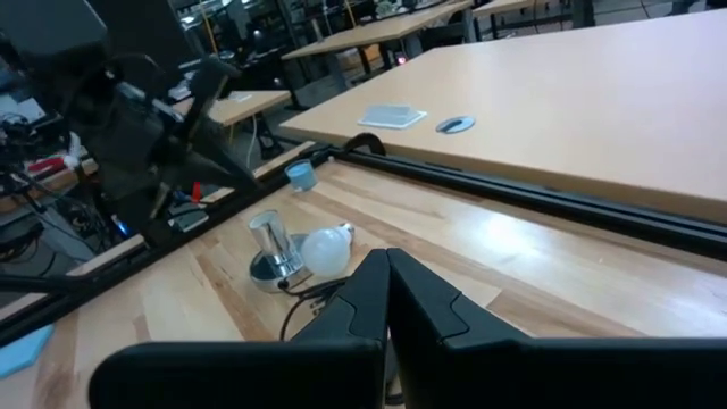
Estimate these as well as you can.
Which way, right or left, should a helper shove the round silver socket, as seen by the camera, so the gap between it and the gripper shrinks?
Right.
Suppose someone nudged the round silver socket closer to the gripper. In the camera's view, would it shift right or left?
Right.
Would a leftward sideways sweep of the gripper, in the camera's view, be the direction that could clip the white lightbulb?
Yes.
